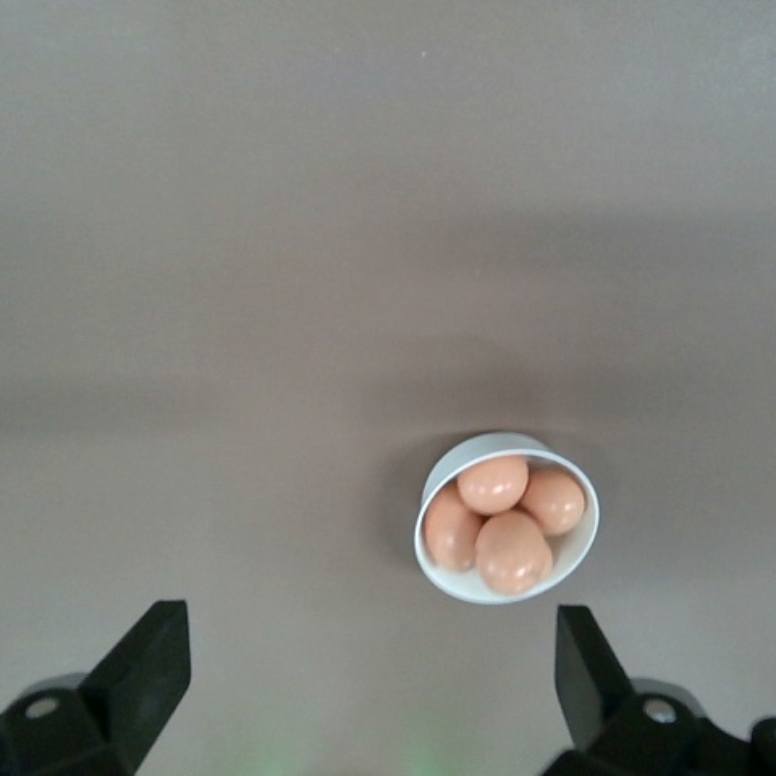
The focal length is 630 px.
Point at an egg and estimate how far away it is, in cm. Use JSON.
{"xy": [492, 485], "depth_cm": 37.2}
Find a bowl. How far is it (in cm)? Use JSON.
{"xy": [464, 586], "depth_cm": 40.8}
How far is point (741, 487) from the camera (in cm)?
45.7
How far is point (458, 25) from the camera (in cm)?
31.2
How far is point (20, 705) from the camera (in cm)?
10.5
